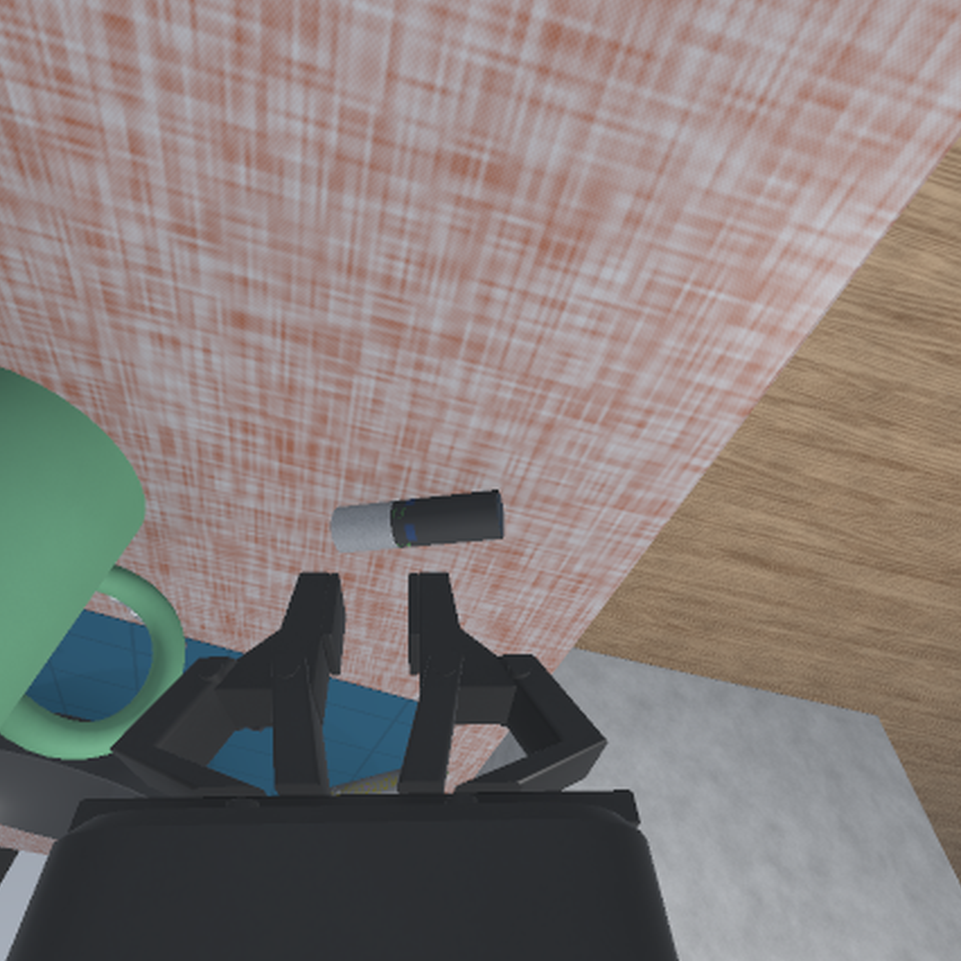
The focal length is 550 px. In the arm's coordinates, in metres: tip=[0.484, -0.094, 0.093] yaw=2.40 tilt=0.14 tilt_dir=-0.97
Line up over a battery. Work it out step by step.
Battery: at (418, 522)
Where the gripper would land: (401, 487)
Gap right in the image ~ 0.006 m
Gap up in the image ~ -0.001 m
Image right, in the arm's axes = (cos(yaw), sin(yaw)) = (cos(2.40), sin(2.40)) = (-0.737, 0.675)
Image up, in the arm's axes = (-sin(yaw), cos(yaw)) = (-0.675, -0.737)
Move = gap right * image right + gap up * image up = 0.006 * (-0.737, 0.675) + (-0.001) * (-0.675, -0.737) = (-0.004, 0.005) m
Goal = tip + move = (0.484, -0.094) + (-0.004, 0.005) = (0.480, -0.089) m
Length of the move = sqrt((-0.004)**2 + 0.005**2) = 0.006 m
Lined up before moving (within 0.02 m)? 0.006 < 0.02, so yes
